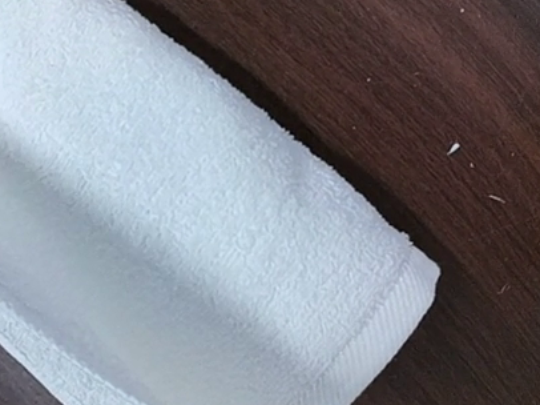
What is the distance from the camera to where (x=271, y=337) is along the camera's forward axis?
0.446 feet

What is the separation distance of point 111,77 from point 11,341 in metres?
0.102

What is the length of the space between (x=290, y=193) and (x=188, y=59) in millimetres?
53

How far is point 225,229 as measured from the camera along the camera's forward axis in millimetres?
135

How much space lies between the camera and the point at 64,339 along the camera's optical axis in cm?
13.7

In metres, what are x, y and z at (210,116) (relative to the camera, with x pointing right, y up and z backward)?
(-0.018, 0.026, -0.134)

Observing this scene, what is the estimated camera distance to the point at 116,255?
13.5 cm

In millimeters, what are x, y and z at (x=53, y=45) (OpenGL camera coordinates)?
(-71, 53, -132)

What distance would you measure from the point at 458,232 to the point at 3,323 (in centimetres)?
16.4

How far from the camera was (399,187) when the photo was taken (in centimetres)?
14.2

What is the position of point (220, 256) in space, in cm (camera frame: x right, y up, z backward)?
(-1.5, -1.6, -13.5)

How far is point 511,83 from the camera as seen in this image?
5.56 inches

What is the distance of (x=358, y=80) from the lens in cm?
14.1

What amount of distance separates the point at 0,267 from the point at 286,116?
0.110 m

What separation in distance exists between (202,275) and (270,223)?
0.085 ft

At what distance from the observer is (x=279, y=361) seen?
13.6 centimetres

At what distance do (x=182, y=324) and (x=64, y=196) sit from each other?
56mm

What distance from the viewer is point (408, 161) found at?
14.2 cm
